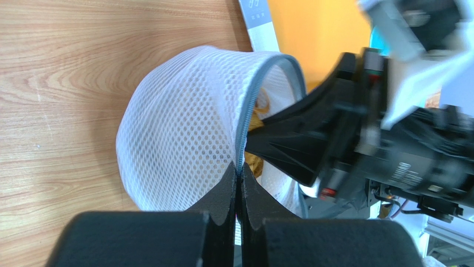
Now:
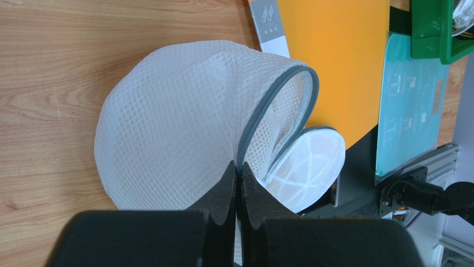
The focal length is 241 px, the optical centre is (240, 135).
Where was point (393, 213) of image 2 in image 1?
[381, 202]
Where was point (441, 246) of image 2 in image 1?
[427, 234]
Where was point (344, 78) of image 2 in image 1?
[331, 66]
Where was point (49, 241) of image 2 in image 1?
[31, 232]
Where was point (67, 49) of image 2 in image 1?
[46, 29]
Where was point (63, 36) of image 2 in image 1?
[42, 15]
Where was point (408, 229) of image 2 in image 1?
[396, 219]
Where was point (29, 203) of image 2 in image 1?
[8, 192]
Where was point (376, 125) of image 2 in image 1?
hidden
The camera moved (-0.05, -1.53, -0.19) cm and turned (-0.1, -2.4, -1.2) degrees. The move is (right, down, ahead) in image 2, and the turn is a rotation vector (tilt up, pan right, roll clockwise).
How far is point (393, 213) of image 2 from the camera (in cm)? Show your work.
In image 1: (381, 202)
Lens distortion: small
With the camera's turn undone = (381, 202) rotated by (0.1, 2.4, 1.2) degrees = (393, 206)
Shift in y = 206 − 213 = -7 px, too small to triangulate
Depth ≈ 53.6 cm
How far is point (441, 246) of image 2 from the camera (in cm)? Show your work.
In image 1: (427, 234)
Lens distortion: small
With the camera's turn undone = (427, 234) rotated by (0.1, 2.4, 1.2) degrees = (441, 241)
Shift in y = 241 − 246 = -5 px, too small to triangulate
Depth ≈ 74.4 cm
